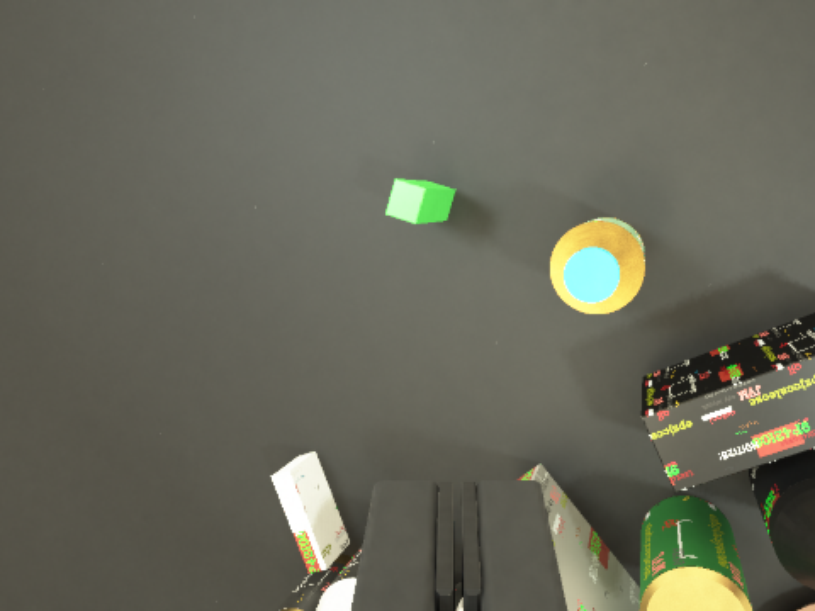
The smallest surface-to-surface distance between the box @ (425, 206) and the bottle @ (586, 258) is 9.5cm.
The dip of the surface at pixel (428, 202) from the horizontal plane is 89 degrees.
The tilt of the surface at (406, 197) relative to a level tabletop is 0 degrees.
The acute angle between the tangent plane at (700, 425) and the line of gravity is 90 degrees.
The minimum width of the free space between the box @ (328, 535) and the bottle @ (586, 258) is 26.5cm.
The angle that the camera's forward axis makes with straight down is 20 degrees.
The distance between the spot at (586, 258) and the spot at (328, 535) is 34.3cm.
